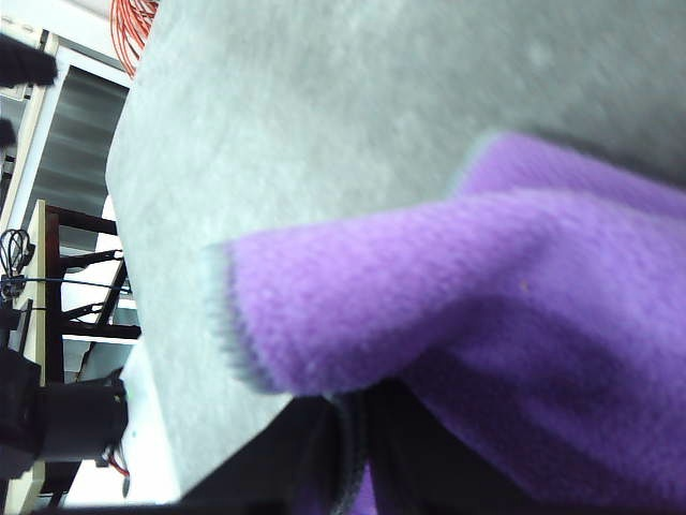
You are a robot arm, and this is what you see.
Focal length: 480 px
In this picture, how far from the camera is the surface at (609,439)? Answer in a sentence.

From the viewpoint of this photo, the surface at (609,439) is 9.9 centimeters away.

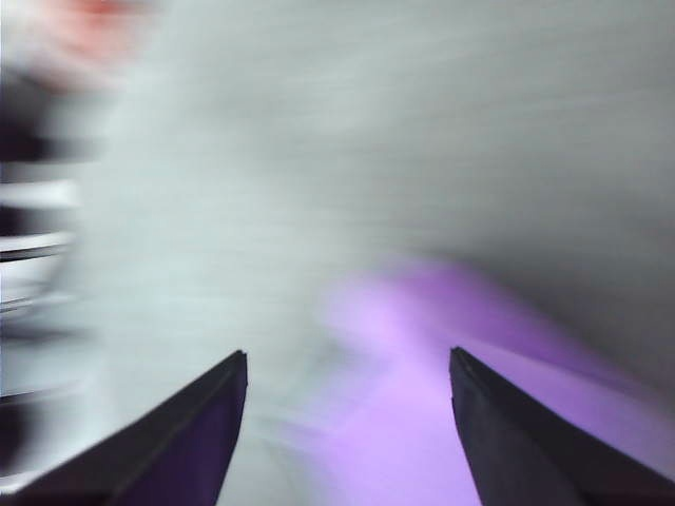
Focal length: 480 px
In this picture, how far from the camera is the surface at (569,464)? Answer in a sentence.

From the viewpoint of this photo, the surface at (569,464) is 7.4 centimeters away.

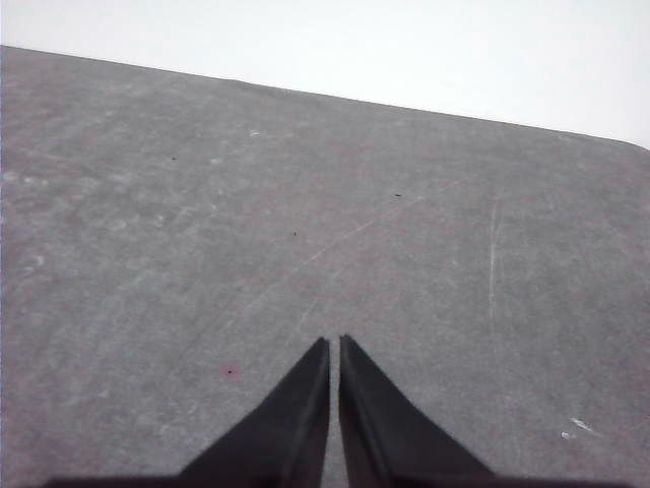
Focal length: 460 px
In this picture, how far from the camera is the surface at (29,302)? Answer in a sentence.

From the viewpoint of this photo, the surface at (29,302) is 27.5 centimeters away.

